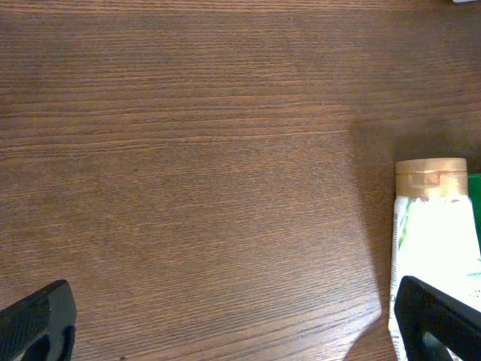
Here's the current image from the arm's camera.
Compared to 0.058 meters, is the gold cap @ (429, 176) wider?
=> No.
